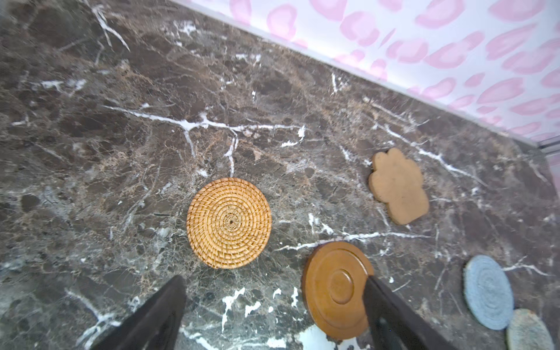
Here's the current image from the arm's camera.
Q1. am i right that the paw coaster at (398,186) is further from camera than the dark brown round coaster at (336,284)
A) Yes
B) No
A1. A

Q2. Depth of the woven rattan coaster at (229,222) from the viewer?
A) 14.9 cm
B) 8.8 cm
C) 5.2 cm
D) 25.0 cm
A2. D

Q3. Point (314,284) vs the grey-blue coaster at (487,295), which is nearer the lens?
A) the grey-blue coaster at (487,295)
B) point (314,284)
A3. B

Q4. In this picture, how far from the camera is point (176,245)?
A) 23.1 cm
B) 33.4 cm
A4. A

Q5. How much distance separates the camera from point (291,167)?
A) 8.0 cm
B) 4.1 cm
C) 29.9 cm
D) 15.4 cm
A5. C

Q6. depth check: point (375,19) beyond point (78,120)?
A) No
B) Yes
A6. B

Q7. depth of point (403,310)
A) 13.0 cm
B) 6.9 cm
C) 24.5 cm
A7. B

